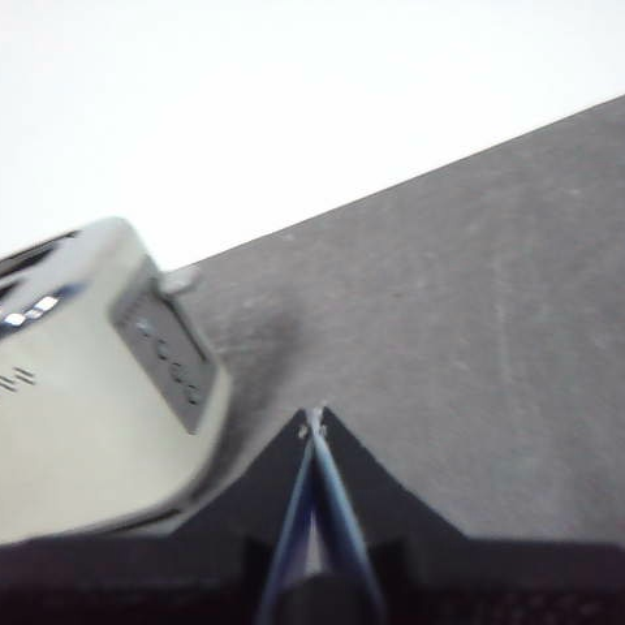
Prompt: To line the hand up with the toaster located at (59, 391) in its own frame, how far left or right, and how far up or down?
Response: Left: 15.0 cm, then down: 9.8 cm

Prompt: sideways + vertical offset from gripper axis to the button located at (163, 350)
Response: Left: 10.2 cm, then down: 9.7 cm

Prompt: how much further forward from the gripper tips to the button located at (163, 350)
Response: Around 25.7 cm

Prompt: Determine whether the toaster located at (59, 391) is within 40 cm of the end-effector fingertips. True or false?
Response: True

